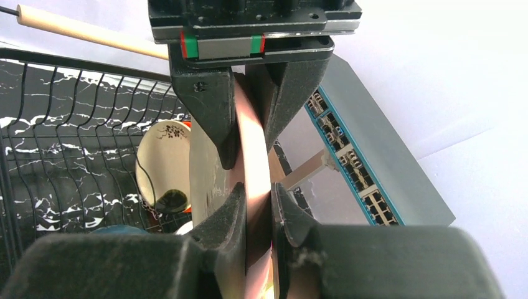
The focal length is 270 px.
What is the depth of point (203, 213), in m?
0.220
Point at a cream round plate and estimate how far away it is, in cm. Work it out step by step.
Location: (162, 161)
Endpoints: (163, 121), (163, 212)
Apparent size = 212 - 121 = 91 px
Physical size ≈ 14.9 cm
Distance from the camera = focal length · physical size / apparent size = 270 · 14.9 / 91 = 44.2 cm
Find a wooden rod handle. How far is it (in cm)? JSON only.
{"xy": [37, 18], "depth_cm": 26.0}
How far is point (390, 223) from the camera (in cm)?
35.2
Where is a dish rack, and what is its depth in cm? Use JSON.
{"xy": [81, 107], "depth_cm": 46.3}
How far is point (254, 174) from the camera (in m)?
0.123
